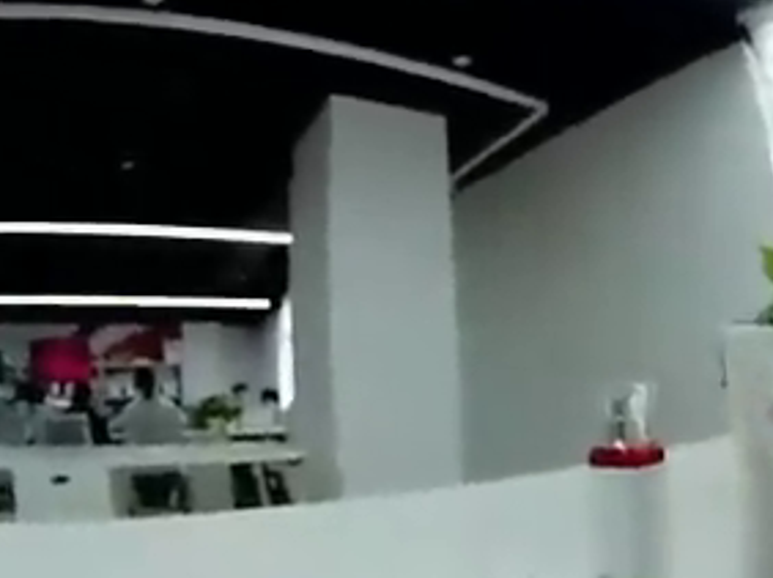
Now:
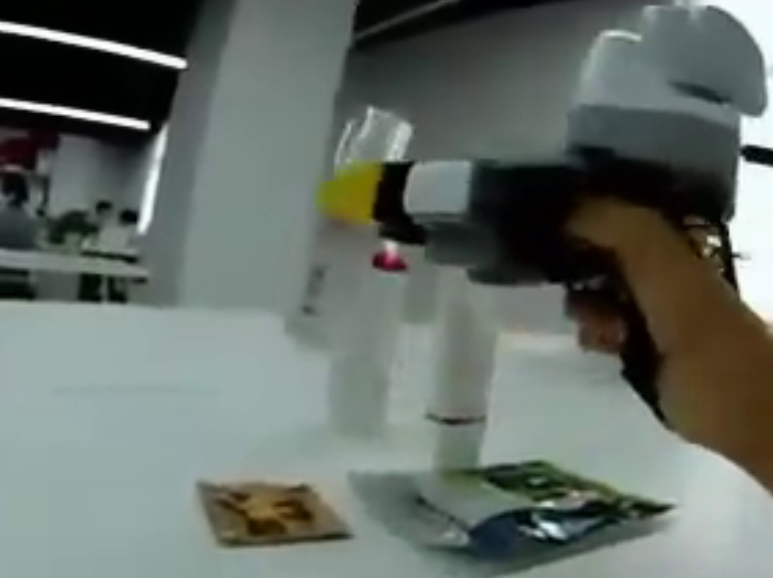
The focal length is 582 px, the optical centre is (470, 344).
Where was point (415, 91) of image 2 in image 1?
[527, 217]
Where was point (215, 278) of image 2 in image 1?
[374, 450]
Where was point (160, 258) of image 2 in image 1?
[311, 435]
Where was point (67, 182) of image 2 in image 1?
[198, 368]
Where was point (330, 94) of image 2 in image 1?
[445, 242]
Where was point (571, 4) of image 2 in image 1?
[651, 90]
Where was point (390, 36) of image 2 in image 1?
[486, 170]
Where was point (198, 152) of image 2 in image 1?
[326, 322]
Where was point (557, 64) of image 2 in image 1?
[656, 153]
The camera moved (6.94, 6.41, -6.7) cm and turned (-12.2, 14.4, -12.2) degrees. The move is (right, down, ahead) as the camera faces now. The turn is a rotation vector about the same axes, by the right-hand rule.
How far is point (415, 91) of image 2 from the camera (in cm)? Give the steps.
Match in image 1: (527, 217)
Lens distortion: too large to triangulate
Estimated depth ≈ 358.9 cm
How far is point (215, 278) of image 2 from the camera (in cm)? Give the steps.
Match in image 1: (374, 450)
Lens distortion: too large to triangulate
Estimated depth ≈ 266.8 cm
